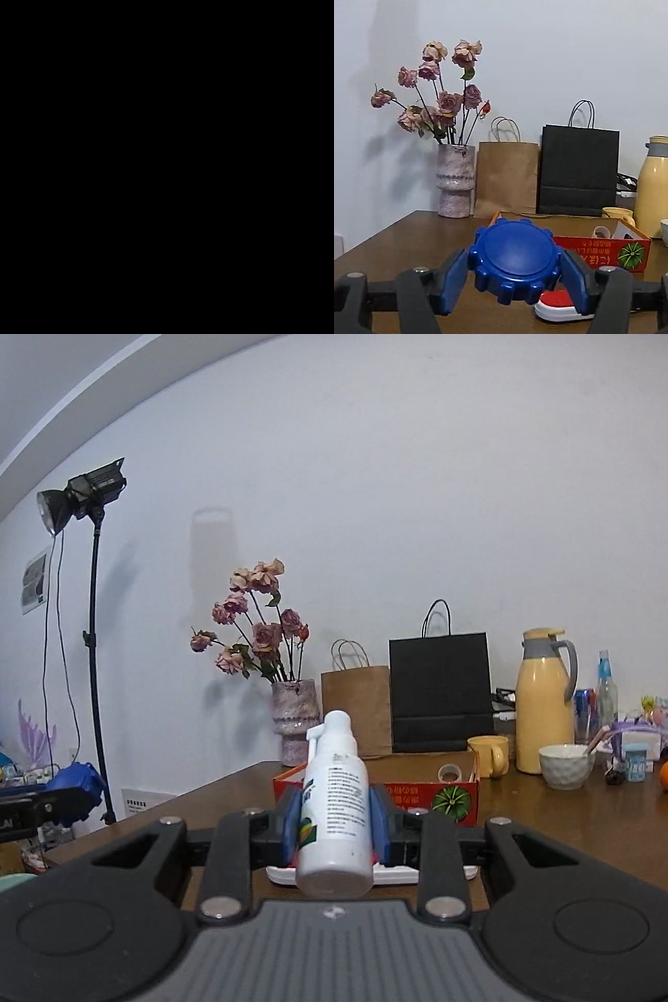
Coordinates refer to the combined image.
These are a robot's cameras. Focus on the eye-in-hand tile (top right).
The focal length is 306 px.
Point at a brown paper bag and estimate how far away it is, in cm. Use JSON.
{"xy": [507, 179], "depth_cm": 101.4}
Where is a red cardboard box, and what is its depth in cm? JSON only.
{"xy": [603, 250], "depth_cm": 56.3}
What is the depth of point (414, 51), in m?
1.046
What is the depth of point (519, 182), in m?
1.008
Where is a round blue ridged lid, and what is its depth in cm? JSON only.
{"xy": [514, 260], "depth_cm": 14.8}
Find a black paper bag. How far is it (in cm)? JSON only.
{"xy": [579, 170], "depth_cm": 96.7}
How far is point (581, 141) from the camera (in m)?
0.964
